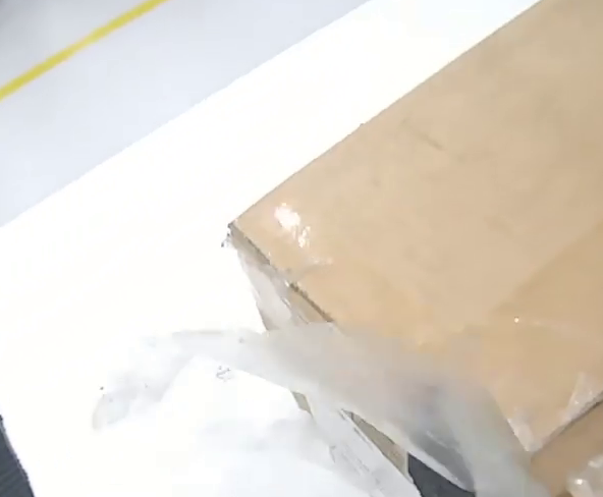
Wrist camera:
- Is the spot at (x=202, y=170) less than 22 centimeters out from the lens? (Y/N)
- N
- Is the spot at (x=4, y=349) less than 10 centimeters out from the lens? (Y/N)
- N
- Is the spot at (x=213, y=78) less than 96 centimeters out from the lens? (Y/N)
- N
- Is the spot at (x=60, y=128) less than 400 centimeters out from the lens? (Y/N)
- Y
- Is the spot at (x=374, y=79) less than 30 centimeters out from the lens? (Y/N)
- N
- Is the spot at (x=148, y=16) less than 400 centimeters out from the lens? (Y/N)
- Y
